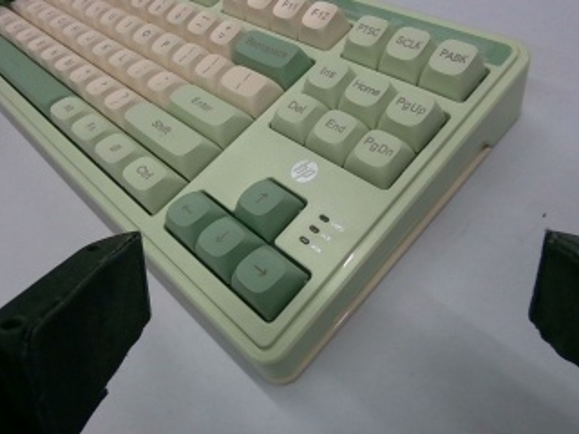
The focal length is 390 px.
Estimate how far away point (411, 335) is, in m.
0.127
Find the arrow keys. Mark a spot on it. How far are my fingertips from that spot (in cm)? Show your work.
Where the fingertips would meet: at (332, 239), depth: about 11.2 cm
Arrow keys: at (230, 235), depth: about 12.6 cm
Ahead = object depth - fingertip depth = 12.6 - 11.2 = 1.4 cm
Right of the fingertips: about -3.1 cm
Down from the fingertips: about 0.0 cm
Total distance = sqrt(ahead^2 + right^2 + down^2) = sqrt(1.4^2 + (-3.1)^2 + 0.0^2) = 3.4 cm
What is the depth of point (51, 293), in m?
0.065
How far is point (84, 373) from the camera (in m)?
0.068
